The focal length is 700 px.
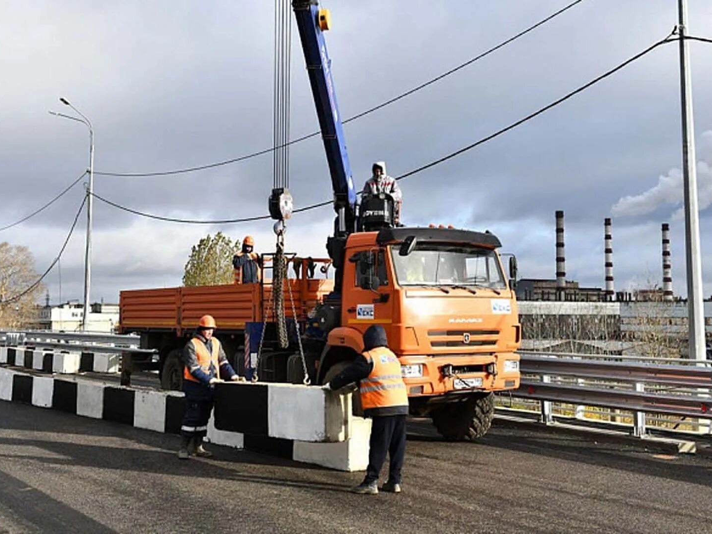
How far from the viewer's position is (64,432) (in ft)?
32.1

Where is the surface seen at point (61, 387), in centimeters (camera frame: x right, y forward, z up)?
(-504, 1196, -207)

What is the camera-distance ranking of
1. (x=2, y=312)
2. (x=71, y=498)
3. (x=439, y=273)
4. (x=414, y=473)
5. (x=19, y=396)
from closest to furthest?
(x=71, y=498), (x=414, y=473), (x=439, y=273), (x=19, y=396), (x=2, y=312)

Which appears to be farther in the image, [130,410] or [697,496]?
[130,410]

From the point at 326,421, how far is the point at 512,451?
2.76 m

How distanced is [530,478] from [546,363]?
3.30 m

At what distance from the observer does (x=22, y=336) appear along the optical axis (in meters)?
25.8

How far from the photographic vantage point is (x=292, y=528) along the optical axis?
5443 millimetres

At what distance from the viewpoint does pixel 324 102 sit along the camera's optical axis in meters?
13.5

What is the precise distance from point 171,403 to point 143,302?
4.85 metres

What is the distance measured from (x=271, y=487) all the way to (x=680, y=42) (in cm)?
978

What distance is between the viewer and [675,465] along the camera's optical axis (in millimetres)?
7886

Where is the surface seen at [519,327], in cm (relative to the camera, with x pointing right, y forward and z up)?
(213, 910, -79)

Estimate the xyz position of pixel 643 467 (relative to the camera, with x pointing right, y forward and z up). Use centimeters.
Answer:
(318, 776, -222)

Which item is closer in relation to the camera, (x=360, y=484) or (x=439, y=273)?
(x=360, y=484)

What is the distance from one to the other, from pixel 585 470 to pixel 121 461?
203 inches

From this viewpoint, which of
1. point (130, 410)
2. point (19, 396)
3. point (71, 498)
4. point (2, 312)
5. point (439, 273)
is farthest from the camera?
point (2, 312)

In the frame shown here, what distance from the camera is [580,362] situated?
9.87 m

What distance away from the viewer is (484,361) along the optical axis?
28.2ft

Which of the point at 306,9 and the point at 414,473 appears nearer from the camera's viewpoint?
the point at 414,473

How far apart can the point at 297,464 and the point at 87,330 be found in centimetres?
2045

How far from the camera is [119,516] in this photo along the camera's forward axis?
572 cm

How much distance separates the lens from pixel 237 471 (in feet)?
24.6
